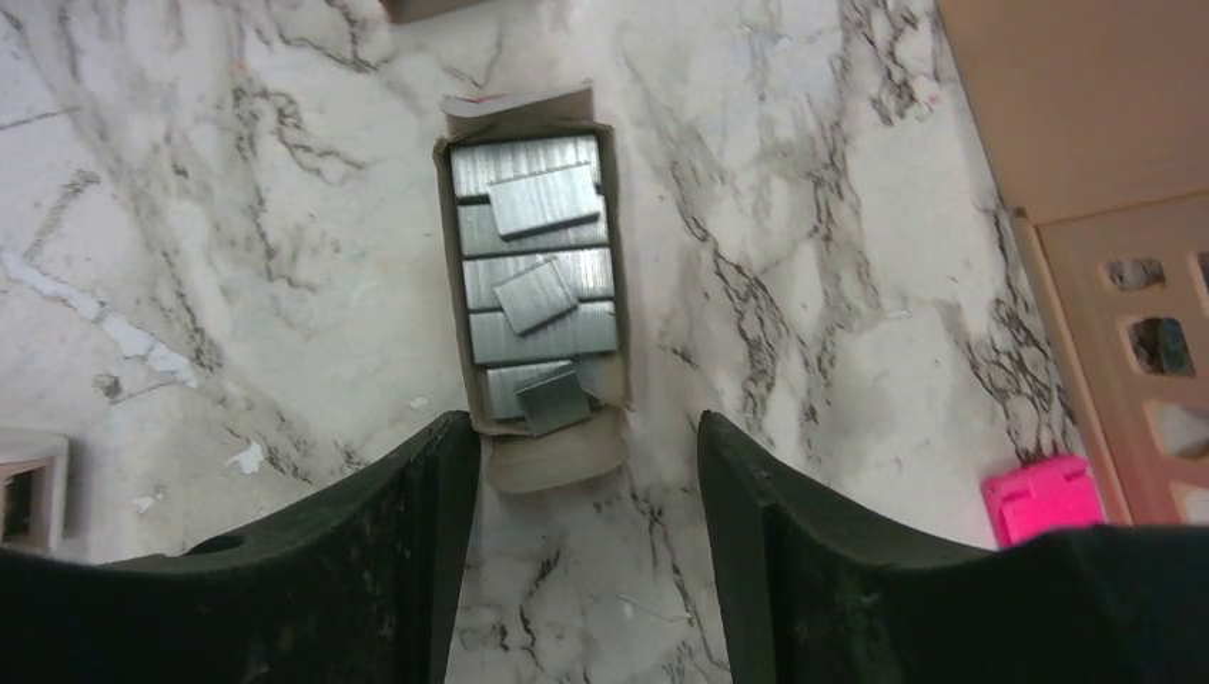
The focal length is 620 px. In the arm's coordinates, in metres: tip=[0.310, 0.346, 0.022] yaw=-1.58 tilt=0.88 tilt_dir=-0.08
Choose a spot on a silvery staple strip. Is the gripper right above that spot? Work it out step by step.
Silvery staple strip: at (580, 334)
Spot straight below the gripper: (586, 424)
Error right in the image ≈ -0.001 m
Error up in the image ≈ 0.022 m
Image right, in the arm's axes = (cos(yaw), sin(yaw)) = (cos(-1.58), sin(-1.58)) = (-0.009, -1.000)
Image up, in the arm's axes = (-sin(yaw), cos(yaw)) = (1.000, -0.009)
Move = error right · image right + error up · image up = -0.001 · (-0.009, -1.000) + 0.022 · (1.000, -0.009) = (0.022, 0.001) m
New position = tip + move = (0.310, 0.346) + (0.022, 0.001) = (0.332, 0.347) m
Length of the move = √(0.022² + 0.001²) = 0.022 m
Lined up (within 0.02 m)? 0.022 ≥ 0.02, so no
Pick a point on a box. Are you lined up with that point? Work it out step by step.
Box: at (556, 459)
Spot straight below the gripper: (586, 424)
Error right in the image ≈ -0.007 m
Error up in the image ≈ -0.007 m
Image right, in the arm's axes = (cos(yaw), sin(yaw)) = (cos(-1.58), sin(-1.58)) = (-0.009, -1.000)
Image up, in the arm's axes = (-sin(yaw), cos(yaw)) = (1.000, -0.009)
Move = error right · image right + error up · image up = -0.007 · (-0.009, -1.000) + (-0.007) · (1.000, -0.009) = (-0.007, 0.007) m
New position = tip + move = (0.310, 0.346) + (-0.007, 0.007) = (0.303, 0.353) m
Length of the move = √((-0.007)² + 0.007²) = 0.010 m
Lined up (within 0.02 m)? 0.010 < 0.02, so yes
